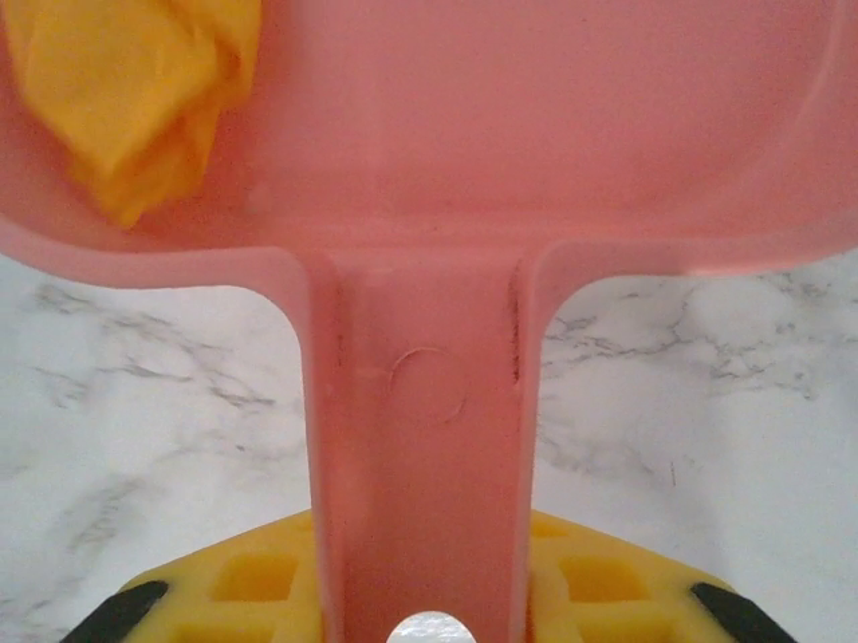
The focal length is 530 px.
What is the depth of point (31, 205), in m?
0.07
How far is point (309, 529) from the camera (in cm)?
7.5
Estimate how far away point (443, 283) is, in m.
0.06
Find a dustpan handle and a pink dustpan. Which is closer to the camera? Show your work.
Dustpan handle: pixel (421, 344), depth ≈ 6.4 cm
Pink dustpan: pixel (433, 168), depth ≈ 9.7 cm
Comparison: 6.4 < 9.7
Closer: dustpan handle
